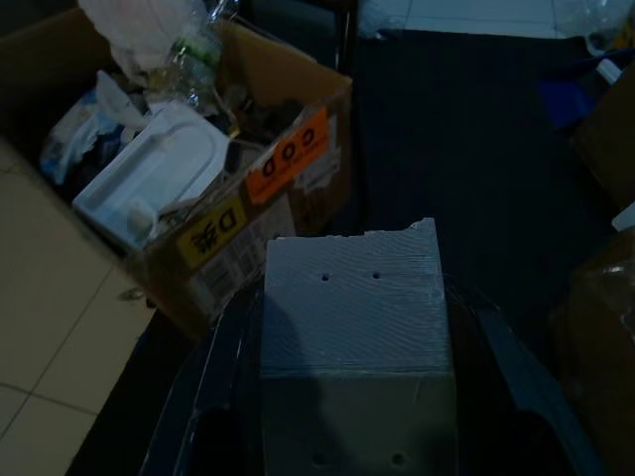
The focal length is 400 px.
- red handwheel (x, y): Not in this picture.
